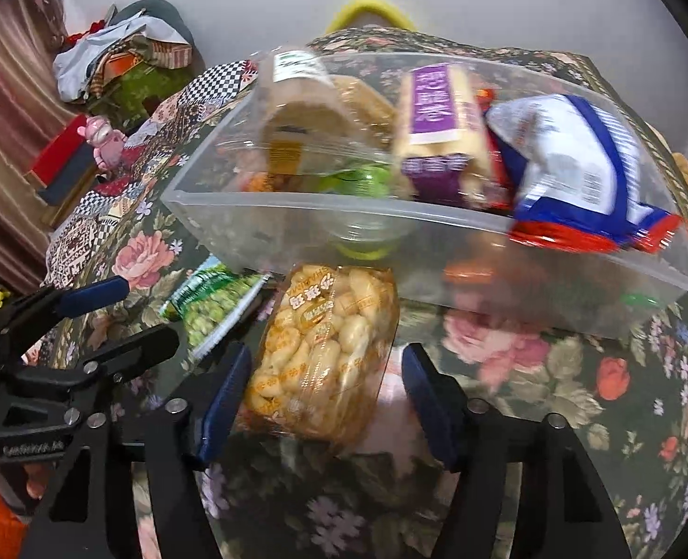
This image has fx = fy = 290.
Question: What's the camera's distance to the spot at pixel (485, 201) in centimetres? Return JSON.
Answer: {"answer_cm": 10.1}

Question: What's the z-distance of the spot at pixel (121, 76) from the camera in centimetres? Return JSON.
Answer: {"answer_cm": 73.7}

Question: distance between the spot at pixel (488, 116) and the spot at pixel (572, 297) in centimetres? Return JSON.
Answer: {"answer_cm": 8.9}

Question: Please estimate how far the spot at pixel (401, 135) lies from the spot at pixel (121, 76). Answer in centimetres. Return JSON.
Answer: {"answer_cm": 142.9}

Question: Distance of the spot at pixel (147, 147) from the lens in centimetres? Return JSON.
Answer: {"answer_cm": 61.7}

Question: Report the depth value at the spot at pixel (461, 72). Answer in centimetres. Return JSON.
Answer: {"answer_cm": 12.9}

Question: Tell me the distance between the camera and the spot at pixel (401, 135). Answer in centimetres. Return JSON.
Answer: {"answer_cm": 11.8}

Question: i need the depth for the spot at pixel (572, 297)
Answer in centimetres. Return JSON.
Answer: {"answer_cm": 9.1}

